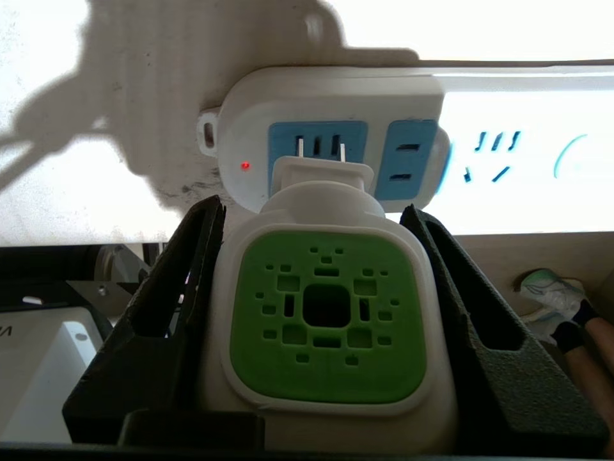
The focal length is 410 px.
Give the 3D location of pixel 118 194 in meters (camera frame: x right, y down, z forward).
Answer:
(-0.082, -0.016, 0.172)

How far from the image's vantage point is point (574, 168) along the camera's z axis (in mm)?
156

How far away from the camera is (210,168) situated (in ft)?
0.56

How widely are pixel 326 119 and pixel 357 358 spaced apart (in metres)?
0.08

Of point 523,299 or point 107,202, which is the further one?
point 523,299

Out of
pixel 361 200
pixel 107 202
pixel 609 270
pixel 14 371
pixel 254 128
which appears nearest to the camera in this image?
pixel 361 200

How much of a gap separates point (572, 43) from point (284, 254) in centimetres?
13.9

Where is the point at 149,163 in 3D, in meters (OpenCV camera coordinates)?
(-0.064, -0.027, 0.164)

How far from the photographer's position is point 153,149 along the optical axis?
16.0cm

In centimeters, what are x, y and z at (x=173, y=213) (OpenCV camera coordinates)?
(-6.1, -0.8, 18.3)

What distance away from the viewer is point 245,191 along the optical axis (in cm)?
14.6

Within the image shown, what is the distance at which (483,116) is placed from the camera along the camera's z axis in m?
0.14

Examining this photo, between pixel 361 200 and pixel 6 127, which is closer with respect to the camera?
pixel 361 200

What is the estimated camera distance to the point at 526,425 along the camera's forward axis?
0.07m

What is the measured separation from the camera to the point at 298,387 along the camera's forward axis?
2.87 inches

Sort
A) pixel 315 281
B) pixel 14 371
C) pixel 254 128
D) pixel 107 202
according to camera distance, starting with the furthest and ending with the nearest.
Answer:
pixel 14 371, pixel 107 202, pixel 254 128, pixel 315 281

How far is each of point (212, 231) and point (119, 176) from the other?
81 millimetres

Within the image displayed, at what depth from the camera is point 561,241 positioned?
1178 mm

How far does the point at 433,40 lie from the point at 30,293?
391 millimetres

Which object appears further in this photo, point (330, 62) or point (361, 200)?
point (330, 62)

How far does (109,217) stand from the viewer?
18.0cm

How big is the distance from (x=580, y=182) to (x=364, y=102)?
0.303ft
